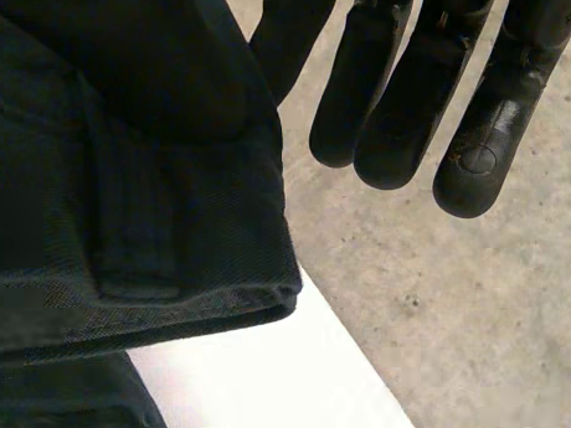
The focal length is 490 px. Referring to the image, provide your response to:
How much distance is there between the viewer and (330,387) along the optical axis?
39.0 cm

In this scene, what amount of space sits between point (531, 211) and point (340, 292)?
0.218 metres

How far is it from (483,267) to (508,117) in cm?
41.4

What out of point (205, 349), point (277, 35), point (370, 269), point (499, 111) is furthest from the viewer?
point (370, 269)

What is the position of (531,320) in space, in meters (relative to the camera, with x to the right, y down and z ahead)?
(0.243, 0.106, 0.468)

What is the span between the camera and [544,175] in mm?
476

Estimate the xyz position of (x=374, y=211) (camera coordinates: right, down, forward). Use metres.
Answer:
(0.099, -0.003, 0.540)

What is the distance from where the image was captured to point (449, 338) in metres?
0.496

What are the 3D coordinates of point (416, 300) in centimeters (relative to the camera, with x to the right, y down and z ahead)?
(13.9, 9.2, 51.3)

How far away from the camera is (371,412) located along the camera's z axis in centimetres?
42.3

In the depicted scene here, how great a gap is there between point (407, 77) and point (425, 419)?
46.3 cm

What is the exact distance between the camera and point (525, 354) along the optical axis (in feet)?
1.533

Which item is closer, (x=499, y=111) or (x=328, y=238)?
(x=499, y=111)

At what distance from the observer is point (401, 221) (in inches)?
20.76

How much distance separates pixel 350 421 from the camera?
14.93 inches

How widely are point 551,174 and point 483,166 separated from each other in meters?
0.425

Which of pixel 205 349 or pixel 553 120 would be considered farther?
pixel 553 120

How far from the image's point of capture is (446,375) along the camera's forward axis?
0.494 m

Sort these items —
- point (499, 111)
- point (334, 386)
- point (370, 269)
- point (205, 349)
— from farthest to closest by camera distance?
point (370, 269)
point (334, 386)
point (205, 349)
point (499, 111)

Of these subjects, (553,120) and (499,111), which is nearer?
(499,111)

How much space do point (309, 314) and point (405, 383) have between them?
140 mm

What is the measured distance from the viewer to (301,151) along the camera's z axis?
0.582 metres

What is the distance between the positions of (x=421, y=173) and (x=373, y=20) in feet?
1.350
